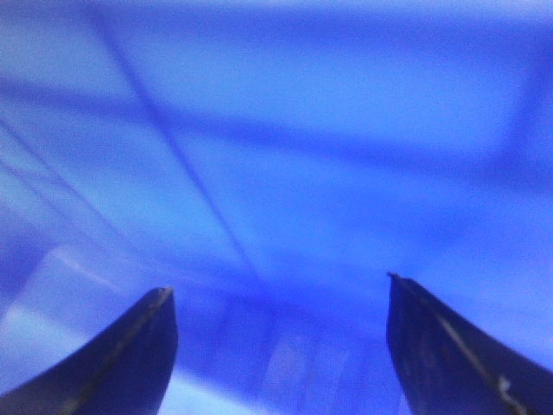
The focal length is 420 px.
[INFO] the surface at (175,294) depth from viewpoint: 20.7 cm
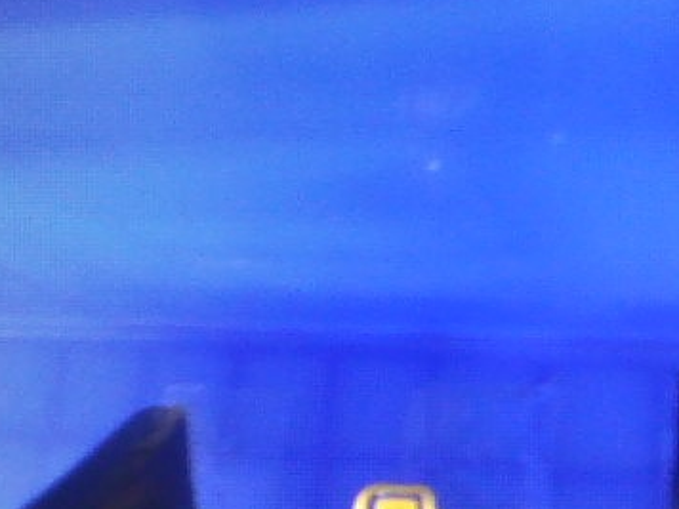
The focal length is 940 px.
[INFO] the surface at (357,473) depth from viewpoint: 18.5 cm
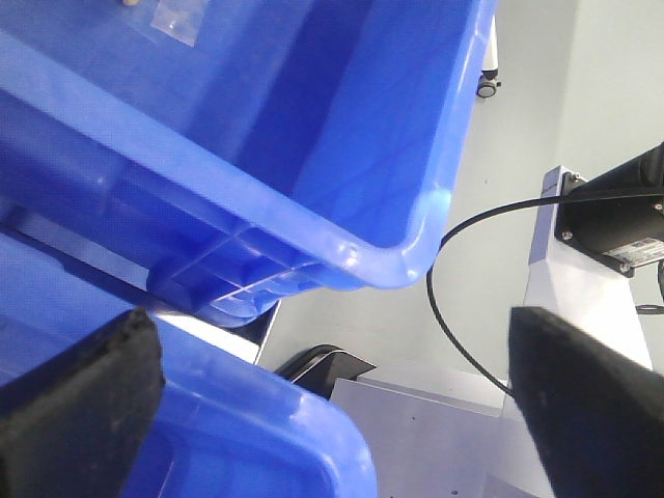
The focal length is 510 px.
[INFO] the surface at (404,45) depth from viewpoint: 32.4 cm
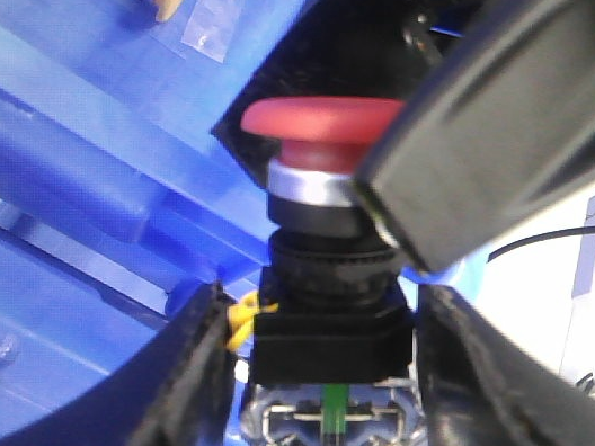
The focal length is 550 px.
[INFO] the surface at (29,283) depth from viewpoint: 14.1 cm
